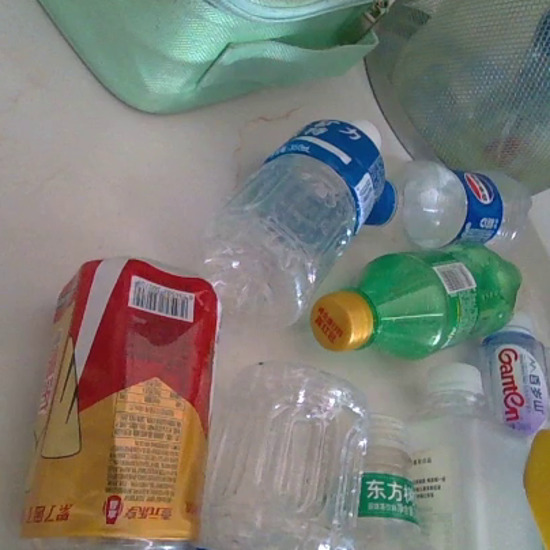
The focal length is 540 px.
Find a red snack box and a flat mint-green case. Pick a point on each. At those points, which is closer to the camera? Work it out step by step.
Red snack box: at (128, 398), depth ~ 16.7 cm
Flat mint-green case: at (221, 3), depth ~ 23.3 cm
Compare the depths: 16.7 < 23.3
Answer: red snack box
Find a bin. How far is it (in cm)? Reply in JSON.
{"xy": [547, 57], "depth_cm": 35.0}
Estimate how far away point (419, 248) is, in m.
0.362
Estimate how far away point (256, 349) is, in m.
0.275
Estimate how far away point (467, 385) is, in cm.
29.5
